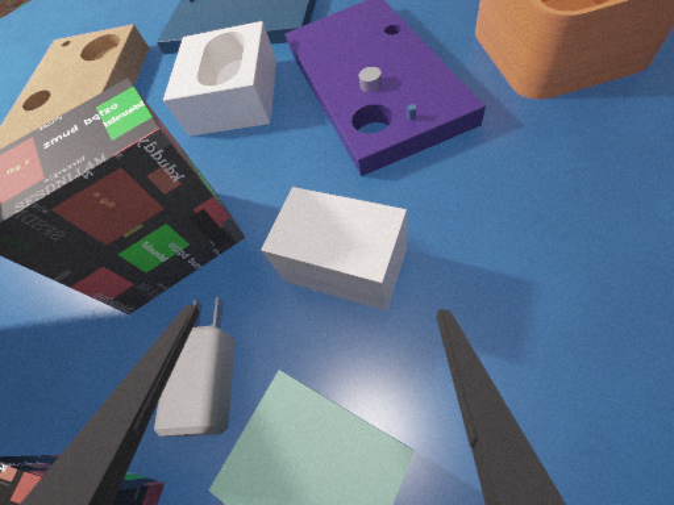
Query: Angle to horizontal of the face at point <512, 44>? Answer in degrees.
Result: 90
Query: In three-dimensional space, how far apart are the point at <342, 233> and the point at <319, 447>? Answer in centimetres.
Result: 9
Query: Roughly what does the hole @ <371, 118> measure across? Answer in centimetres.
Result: 3
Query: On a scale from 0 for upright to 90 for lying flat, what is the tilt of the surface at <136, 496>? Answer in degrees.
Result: 0
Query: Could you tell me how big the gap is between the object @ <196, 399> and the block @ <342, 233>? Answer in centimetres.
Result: 3
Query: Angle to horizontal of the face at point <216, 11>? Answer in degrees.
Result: 0
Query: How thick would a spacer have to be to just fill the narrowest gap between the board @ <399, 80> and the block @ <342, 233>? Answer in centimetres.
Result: 4
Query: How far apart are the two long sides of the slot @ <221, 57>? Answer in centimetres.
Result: 3
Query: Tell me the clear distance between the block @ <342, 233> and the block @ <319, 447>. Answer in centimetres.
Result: 5
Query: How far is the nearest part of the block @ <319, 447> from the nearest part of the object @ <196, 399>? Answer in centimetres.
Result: 2
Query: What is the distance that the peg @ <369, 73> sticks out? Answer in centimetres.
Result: 1
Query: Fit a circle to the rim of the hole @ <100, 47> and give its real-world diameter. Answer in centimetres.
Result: 4
